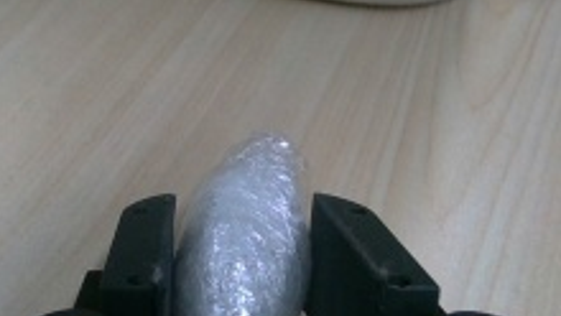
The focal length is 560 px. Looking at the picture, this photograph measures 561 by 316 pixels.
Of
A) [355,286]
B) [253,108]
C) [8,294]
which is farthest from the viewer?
[253,108]

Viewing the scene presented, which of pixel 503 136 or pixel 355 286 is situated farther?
pixel 503 136

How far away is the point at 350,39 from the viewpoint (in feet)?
0.552

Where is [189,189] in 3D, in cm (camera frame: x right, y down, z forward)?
(-1.9, 0.7, 11.6)

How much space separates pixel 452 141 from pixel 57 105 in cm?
10.1

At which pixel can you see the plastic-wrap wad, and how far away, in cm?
[240,268], 8.3 cm

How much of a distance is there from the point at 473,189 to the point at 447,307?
0.034m

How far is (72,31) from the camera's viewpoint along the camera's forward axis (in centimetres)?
14.8

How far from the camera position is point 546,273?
13.4 cm

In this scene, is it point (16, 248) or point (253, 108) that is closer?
point (16, 248)

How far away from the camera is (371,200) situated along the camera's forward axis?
0.136 metres

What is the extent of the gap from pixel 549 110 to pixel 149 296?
0.446 ft

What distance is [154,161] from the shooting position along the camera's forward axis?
129 mm

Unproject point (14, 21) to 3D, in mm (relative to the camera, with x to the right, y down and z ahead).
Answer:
(-73, -38, 146)

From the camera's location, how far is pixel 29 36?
14.4 cm

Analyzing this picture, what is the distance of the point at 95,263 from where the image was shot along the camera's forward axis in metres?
0.111

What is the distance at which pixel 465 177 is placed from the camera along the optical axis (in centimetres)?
14.6

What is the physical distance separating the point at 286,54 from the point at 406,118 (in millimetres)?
37
